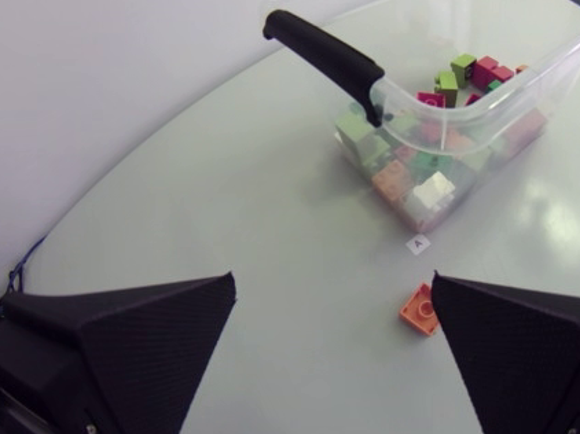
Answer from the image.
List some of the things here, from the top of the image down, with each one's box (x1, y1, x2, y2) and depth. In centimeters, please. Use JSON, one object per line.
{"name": "green toy block", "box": [451, 54, 477, 88], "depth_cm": 32.6}
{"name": "red toy block", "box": [471, 56, 499, 91], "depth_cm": 32.9}
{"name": "green toy block", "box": [434, 71, 459, 107], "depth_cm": 31.2}
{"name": "red toy block", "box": [416, 92, 445, 107], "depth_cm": 32.4}
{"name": "green toy block", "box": [335, 111, 375, 152], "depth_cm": 26.5}
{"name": "green toy block", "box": [379, 114, 419, 150], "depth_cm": 12.2}
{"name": "red toy block", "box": [421, 121, 443, 143], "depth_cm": 11.6}
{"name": "orange toy block", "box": [372, 159, 414, 203], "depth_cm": 26.6}
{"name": "red toy block", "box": [400, 283, 438, 336], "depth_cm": 22.3}

